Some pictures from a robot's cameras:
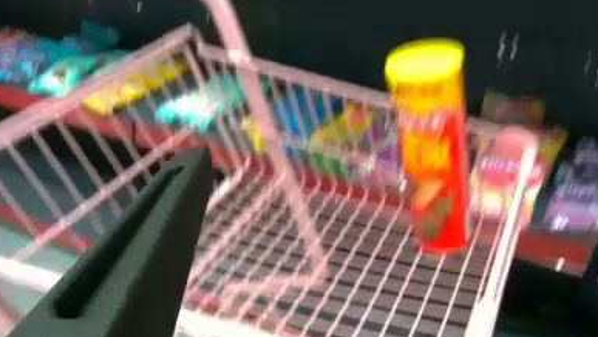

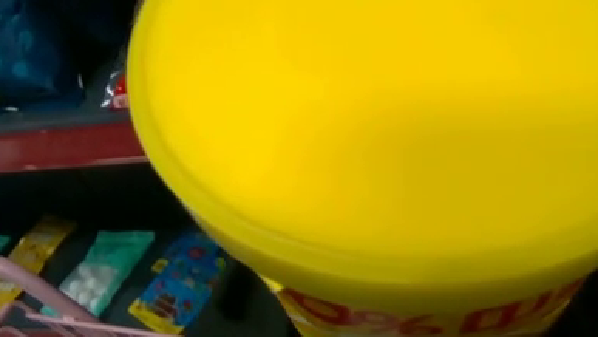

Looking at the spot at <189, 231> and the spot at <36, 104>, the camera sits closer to the spot at <36, 104>.
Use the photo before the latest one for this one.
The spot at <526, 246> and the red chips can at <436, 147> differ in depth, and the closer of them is the red chips can at <436, 147>.
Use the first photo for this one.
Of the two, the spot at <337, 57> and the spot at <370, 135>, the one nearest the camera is the spot at <370, 135>.
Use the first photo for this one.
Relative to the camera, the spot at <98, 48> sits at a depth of 133.8 cm.
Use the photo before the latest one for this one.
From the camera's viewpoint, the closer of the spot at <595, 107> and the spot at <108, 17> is the spot at <595, 107>.
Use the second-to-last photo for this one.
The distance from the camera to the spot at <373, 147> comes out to 82.1 cm.
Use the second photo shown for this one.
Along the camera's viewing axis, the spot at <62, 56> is 60.8 cm out.
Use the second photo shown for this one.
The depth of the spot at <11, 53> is 57.0 cm.
